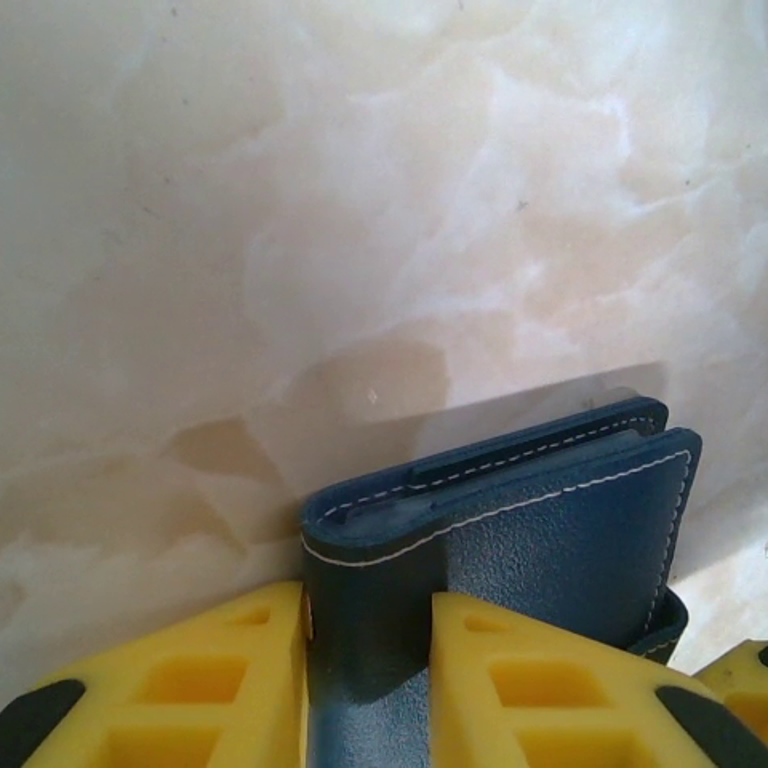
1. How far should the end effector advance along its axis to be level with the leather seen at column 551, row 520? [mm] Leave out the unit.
8
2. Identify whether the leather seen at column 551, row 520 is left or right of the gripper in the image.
right
